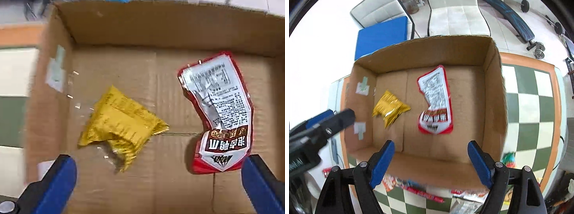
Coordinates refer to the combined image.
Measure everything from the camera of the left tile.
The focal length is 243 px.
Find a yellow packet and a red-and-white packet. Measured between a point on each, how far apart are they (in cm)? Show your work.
Yellow packet: at (123, 128), depth ≈ 26.8 cm
Red-and-white packet: at (221, 110), depth ≈ 29.2 cm
Gap in the image plane ≈ 11.9 cm
Depth gap = 29.2 - 26.8 = 2.4 cm
Straight-line distance = √(gap in the image plane² + depth gap²) = √(11.9² + 2.4²) = 12.1 cm
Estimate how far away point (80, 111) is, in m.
0.300
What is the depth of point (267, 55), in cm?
33.8
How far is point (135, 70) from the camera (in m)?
0.318
